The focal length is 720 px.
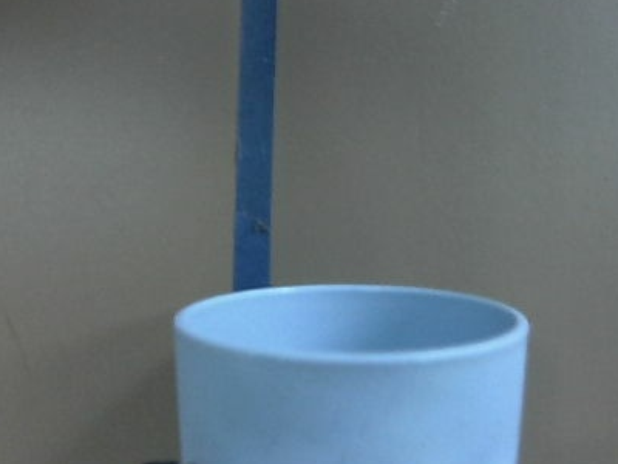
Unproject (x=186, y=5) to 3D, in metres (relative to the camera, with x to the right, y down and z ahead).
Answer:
(-0.034, -0.063, 0.201)

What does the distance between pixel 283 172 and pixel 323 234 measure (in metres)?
0.021

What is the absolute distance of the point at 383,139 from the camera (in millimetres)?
207

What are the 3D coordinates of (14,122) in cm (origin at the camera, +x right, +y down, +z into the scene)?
(-7.9, -2.9, 19.6)

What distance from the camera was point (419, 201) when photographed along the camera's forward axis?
0.209 m

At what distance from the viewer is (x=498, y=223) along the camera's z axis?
212 mm

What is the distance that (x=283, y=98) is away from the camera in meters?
0.204

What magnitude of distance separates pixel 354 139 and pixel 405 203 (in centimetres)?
2.4

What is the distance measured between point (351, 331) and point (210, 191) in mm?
55

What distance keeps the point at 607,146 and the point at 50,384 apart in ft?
0.576

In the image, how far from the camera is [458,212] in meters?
0.210

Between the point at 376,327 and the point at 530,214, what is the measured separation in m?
0.060

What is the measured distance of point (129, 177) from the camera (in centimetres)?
19.9

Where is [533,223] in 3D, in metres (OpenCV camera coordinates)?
(0.068, -0.003, 0.213)

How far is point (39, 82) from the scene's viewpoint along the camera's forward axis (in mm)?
196

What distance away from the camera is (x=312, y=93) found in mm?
205

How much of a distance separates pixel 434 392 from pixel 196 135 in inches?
3.95

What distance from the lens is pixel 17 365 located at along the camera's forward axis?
0.644 ft
